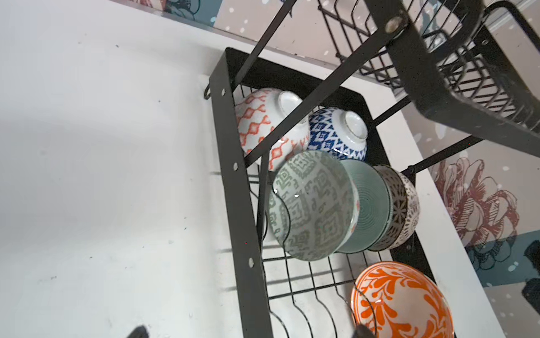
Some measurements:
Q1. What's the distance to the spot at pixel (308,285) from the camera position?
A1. 14.2 inches or so.

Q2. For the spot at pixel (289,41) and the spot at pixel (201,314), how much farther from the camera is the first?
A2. Just about 12.6 inches.

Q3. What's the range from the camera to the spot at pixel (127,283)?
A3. About 9.7 inches from the camera.

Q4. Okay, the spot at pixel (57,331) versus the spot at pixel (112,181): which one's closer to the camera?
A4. The spot at pixel (57,331), by the look of it.

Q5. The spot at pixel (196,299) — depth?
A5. The camera is 10.8 inches from the spot at pixel (196,299).

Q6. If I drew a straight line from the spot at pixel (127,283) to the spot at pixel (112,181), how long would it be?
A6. The distance is about 3.8 inches.

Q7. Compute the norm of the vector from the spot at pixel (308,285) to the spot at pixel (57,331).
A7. Best guess: 10.5 inches.

